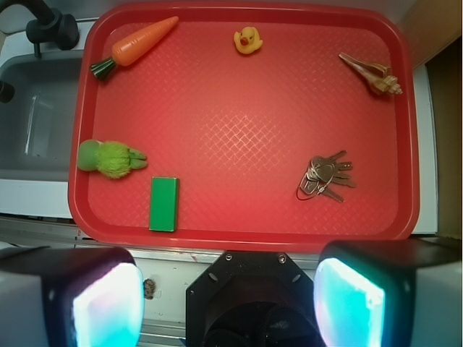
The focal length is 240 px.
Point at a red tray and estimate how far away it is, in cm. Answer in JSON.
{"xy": [239, 227], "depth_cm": 28.5}
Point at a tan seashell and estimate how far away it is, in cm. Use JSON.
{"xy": [371, 74], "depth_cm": 28.8}
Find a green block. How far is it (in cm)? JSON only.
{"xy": [163, 204], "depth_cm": 27.6}
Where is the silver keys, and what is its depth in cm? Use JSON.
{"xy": [327, 177], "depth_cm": 28.4}
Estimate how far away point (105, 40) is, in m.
0.315
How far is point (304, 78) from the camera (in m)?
0.301
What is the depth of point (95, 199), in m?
0.292
